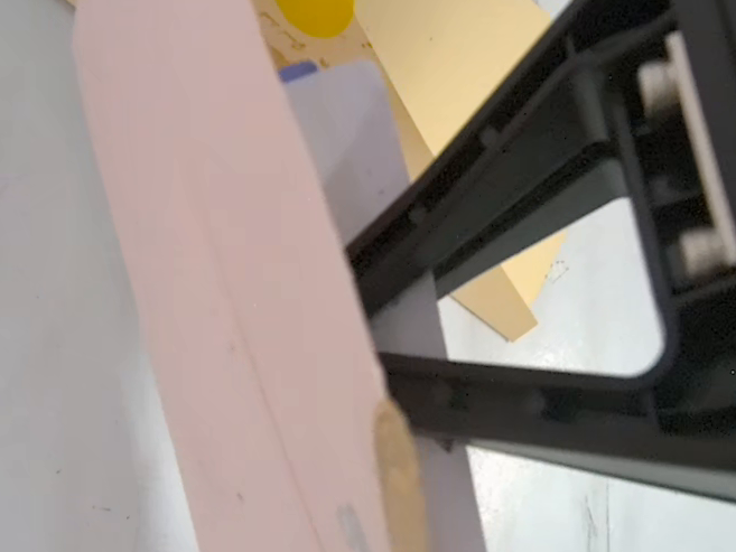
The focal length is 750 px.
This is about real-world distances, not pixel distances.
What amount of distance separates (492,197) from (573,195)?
0.047ft

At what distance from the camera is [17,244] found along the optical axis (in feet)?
0.721

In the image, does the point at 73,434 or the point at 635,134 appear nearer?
the point at 635,134

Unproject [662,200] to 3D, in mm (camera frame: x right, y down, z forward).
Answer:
(36, -8, 90)

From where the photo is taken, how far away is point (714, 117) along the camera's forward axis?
8.2 centimetres

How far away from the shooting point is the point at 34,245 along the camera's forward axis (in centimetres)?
22.1

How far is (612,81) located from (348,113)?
1.94 inches

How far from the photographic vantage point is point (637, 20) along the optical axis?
0.320ft

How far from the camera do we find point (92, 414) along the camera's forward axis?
0.219 meters

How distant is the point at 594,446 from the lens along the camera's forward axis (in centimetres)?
8.8

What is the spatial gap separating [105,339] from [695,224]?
178 millimetres

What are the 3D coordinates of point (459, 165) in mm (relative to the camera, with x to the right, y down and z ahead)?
(14, -15, 110)

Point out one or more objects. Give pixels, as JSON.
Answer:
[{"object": "pink paper envelope", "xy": [212, 194]}]

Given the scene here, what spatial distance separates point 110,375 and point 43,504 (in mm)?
37

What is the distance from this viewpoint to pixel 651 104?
90mm

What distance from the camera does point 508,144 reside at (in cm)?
10.3
